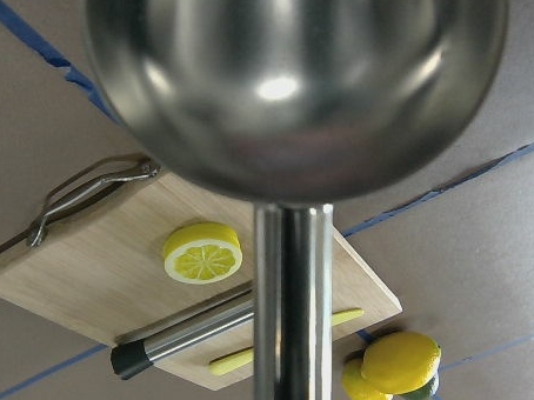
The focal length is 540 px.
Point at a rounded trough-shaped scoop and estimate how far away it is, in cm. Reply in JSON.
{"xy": [294, 52], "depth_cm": 8.3}
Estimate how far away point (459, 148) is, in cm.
41.1
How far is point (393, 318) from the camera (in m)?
0.610
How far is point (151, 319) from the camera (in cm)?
48.8
